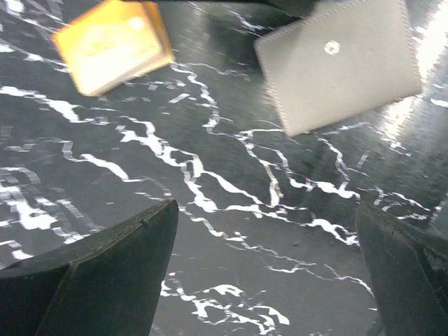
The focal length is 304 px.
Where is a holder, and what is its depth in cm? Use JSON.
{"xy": [339, 63], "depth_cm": 22.0}
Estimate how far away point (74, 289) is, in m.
0.072
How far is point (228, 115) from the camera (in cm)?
26.0
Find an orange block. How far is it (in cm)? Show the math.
Position in the image: (115, 45)
Opposite edges: (66, 64), (162, 20)
Size in pixels = √((162 − 66)² + (64 − 20)²) = 106 px
Real size ≈ 9.3 cm
Distance = focal length × real size / size in pixels = 304 × 9.3 / 106 = 26.7 cm
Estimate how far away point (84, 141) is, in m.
0.289
